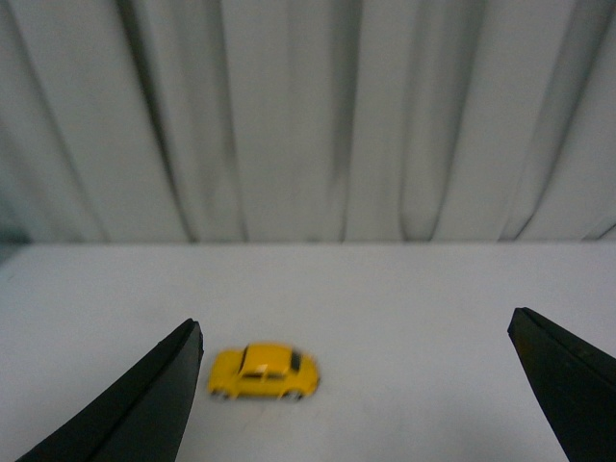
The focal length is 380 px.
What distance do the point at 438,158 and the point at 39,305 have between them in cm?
53.9

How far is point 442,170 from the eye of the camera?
0.487 metres

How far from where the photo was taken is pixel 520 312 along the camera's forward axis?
0.308 feet

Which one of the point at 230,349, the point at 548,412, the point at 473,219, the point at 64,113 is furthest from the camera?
the point at 473,219

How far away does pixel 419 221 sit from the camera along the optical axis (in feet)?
1.775

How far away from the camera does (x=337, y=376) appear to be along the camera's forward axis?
385 millimetres

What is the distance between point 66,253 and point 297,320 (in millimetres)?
385

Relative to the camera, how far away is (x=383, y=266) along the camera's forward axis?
533 mm

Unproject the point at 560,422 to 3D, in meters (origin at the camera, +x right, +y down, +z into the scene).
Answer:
(0.053, 0.040, 0.080)

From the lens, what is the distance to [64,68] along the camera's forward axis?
16.24 inches

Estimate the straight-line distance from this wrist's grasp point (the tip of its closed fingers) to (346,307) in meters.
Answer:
0.375

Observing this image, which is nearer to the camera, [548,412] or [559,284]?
[548,412]

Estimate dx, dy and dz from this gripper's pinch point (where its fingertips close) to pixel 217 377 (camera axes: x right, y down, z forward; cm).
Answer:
(-9.3, 11.1, 25.7)

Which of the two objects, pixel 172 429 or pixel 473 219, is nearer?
pixel 172 429

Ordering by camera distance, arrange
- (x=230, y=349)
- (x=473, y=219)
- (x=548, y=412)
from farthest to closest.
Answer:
(x=473, y=219) → (x=230, y=349) → (x=548, y=412)

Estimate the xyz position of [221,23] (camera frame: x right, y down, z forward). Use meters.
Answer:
(-0.089, -0.218, 0.392)

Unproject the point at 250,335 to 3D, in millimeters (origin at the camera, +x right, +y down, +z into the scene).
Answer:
(-65, 113, 435)

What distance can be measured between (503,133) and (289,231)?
0.300 metres

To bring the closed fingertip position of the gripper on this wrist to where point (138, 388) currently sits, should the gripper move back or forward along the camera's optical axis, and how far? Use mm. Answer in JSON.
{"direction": "back", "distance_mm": 23}

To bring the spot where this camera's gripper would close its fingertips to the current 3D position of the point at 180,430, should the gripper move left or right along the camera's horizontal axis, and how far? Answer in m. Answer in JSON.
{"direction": "left", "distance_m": 0.038}

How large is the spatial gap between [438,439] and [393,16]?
38.7cm

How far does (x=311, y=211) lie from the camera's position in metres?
0.528

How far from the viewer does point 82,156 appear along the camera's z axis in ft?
1.566

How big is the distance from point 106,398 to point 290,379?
11.47 inches

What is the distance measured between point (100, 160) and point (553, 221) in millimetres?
613

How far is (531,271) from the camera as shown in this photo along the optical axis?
0.514 metres

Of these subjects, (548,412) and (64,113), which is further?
(64,113)
